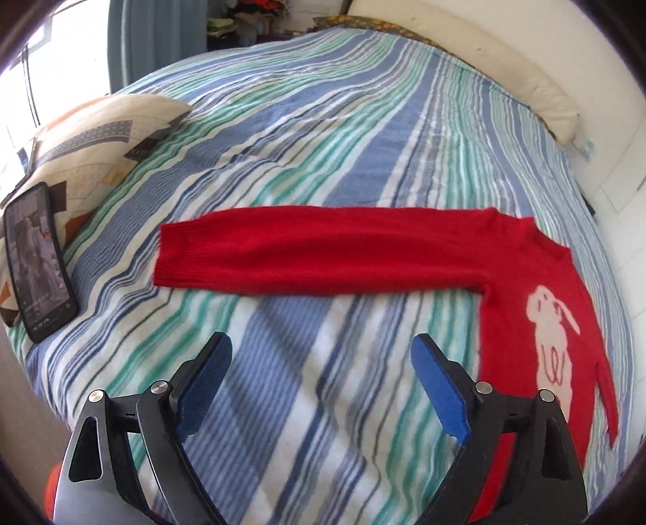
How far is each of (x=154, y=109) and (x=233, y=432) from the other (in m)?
0.37

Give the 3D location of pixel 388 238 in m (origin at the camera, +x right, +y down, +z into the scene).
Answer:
(0.064, -0.026, 0.221)

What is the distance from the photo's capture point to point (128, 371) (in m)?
0.12

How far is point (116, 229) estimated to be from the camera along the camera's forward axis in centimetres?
18.6

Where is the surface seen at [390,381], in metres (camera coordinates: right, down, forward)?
(0.053, 0.085, 0.166)

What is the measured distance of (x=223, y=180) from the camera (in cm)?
23.7

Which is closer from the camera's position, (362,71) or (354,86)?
(354,86)

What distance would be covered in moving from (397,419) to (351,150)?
0.32 meters

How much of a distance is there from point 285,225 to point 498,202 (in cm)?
37.0

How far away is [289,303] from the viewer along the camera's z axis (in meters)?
0.19

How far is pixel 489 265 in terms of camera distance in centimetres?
24.1

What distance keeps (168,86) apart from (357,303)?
1.981ft

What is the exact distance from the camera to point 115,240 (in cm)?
18.0

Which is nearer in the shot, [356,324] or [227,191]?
[356,324]

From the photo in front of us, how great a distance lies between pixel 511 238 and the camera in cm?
28.7

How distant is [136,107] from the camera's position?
0.21 m

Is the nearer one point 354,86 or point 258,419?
point 258,419

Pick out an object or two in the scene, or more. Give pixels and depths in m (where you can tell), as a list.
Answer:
- small red sweater (323,255): 0.204 m
- black phone (38,263)
- striped bed (323,133): 0.333 m
- patterned pillow (96,137)
